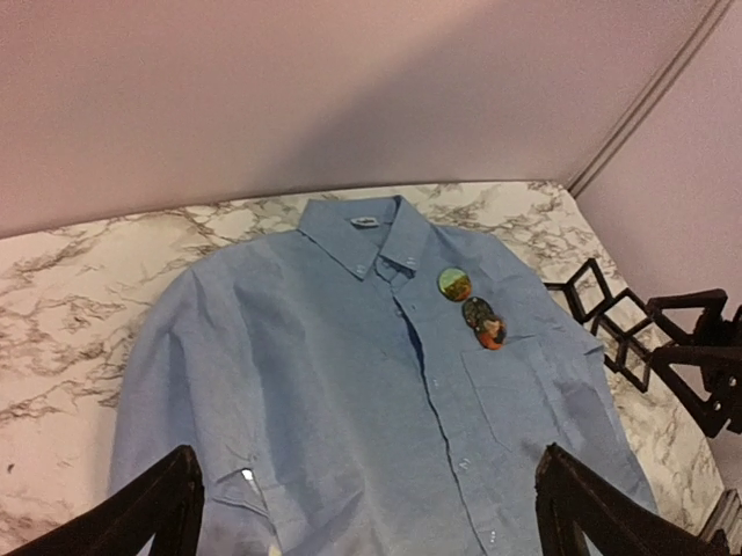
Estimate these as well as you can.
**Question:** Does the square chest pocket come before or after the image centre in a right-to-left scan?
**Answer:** before

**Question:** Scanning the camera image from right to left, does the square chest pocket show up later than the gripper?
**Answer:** no

